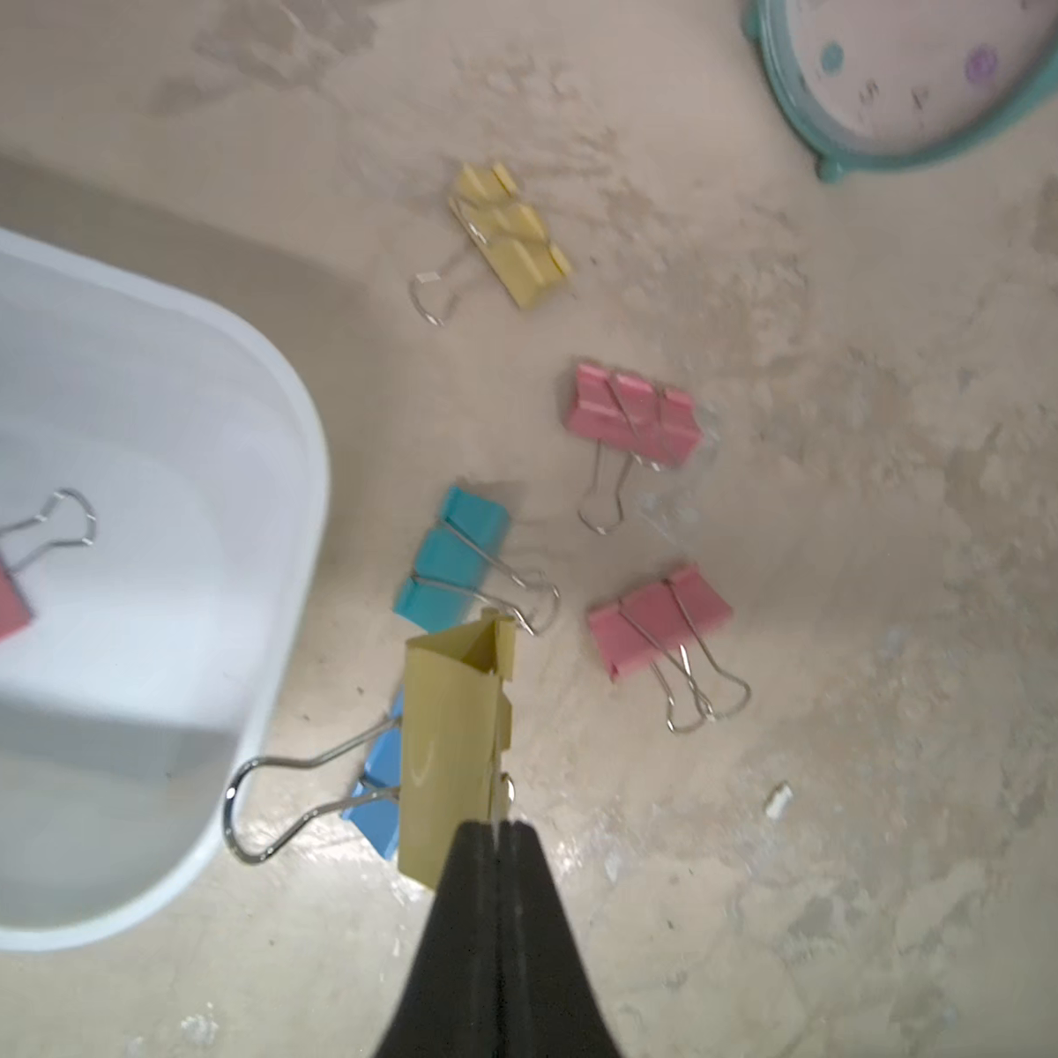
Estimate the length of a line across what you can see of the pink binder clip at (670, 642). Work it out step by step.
Physical span ≈ 6.1 cm
Opposite edges: (644, 586), (707, 720)
Span in pixels = sqrt((707 - 644)^2 + (720 - 586)^2) = 148 px
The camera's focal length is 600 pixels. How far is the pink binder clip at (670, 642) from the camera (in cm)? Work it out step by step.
Depth = focal length * physical span / span in pixels = 600 * 6.1 / 148 = 24.7 cm
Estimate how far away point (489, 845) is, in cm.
8.8
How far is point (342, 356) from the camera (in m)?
0.234
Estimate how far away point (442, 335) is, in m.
0.241
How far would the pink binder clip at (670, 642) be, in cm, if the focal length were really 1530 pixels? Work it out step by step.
Depth = focal length * physical span / span in pixels = 1530 * 6.1 / 148 = 63.1 cm
